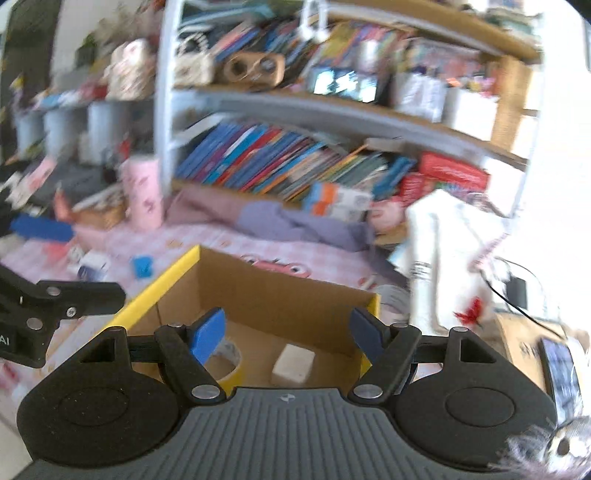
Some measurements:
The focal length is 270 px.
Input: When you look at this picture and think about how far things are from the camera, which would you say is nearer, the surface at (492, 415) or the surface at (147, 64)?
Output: surface at (492, 415)
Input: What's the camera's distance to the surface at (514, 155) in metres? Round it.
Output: 0.45
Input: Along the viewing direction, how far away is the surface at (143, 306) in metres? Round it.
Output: 0.25
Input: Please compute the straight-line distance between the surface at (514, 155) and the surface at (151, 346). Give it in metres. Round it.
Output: 0.73
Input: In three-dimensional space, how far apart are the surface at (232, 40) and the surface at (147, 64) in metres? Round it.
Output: 0.27
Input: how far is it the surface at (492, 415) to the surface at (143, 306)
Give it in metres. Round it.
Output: 0.29
